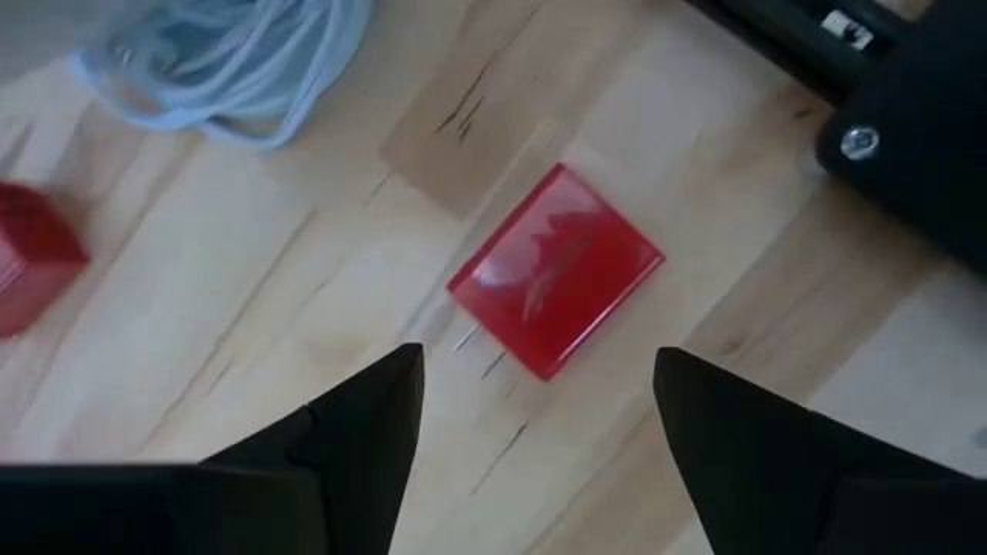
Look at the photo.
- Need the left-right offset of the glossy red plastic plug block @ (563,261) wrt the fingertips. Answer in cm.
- right: 1.2 centimetres
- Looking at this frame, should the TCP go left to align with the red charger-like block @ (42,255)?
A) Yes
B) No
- A
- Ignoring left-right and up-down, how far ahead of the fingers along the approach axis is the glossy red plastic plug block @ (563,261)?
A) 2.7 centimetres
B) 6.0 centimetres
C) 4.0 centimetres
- B
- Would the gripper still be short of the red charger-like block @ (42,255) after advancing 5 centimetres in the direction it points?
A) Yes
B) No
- A
